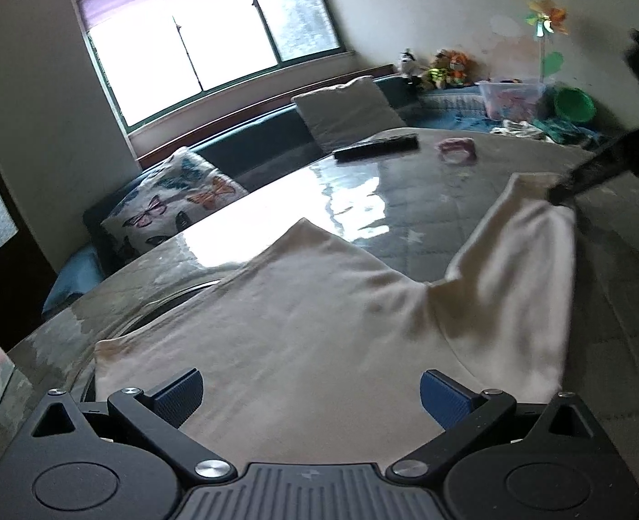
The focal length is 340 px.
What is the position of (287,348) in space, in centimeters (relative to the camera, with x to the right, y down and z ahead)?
(-2.3, 6.3, 23.7)

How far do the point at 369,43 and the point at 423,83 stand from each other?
0.782 metres

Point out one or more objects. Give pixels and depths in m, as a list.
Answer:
- cream shirt (292,316): 0.267 m

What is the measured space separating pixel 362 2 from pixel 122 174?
7.461 feet

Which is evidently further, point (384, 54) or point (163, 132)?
point (384, 54)

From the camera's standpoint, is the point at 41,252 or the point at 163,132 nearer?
the point at 41,252

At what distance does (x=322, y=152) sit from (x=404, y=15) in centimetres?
132.8

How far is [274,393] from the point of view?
203mm

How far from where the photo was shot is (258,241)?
0.419 meters

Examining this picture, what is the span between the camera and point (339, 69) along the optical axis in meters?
2.678

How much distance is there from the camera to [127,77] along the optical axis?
2.012 meters

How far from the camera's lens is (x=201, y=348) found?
0.882ft

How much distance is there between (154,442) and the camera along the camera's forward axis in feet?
0.209

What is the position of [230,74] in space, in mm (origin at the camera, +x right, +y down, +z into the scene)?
(-705, -1531, 2402)

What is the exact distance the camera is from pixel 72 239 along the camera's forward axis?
156.4 centimetres

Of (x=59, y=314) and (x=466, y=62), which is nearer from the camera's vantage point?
(x=59, y=314)

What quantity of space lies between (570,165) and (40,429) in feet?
1.753

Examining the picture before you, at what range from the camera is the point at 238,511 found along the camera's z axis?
1.76 inches
